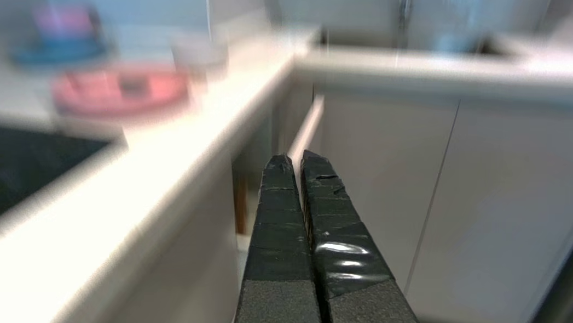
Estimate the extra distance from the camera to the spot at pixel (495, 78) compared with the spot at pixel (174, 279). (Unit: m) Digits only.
0.340

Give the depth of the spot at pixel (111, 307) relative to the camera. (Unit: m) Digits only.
0.247

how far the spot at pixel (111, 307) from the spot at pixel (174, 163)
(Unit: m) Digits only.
0.149

